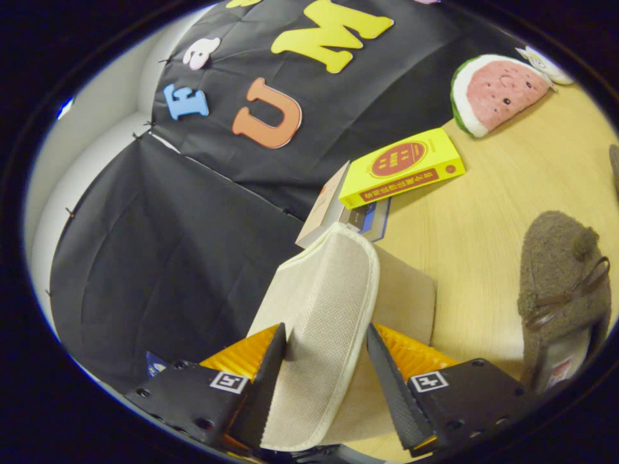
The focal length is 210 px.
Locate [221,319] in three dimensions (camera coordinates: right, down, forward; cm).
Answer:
(-44.2, 47.7, 86.2)

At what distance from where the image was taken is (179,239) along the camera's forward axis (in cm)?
91.0

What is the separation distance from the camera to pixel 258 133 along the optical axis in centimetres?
81.4

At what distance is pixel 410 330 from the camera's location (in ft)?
0.506

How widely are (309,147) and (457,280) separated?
769 millimetres

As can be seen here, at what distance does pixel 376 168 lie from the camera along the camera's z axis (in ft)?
1.360

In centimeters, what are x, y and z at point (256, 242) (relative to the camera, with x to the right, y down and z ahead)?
(-26.7, 5.9, 101.7)

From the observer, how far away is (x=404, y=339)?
0.100 metres

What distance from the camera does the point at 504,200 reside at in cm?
17.7

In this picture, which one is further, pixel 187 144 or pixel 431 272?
pixel 187 144

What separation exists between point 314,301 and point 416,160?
345 millimetres

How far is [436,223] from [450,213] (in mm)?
30

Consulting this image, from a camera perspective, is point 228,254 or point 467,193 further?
point 228,254

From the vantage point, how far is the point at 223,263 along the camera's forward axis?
948mm

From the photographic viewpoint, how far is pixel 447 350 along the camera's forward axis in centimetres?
14.1

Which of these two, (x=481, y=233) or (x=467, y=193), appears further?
(x=467, y=193)

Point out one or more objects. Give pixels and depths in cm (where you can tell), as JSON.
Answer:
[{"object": "wooden table", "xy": [483, 219], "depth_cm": 20.1}, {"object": "watermelon-slice plush", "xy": [496, 93]}, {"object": "brown fuzzy shoe", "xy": [561, 283]}, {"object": "yellow book", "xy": [400, 167], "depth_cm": 35.1}]

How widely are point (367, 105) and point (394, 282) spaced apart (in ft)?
2.196
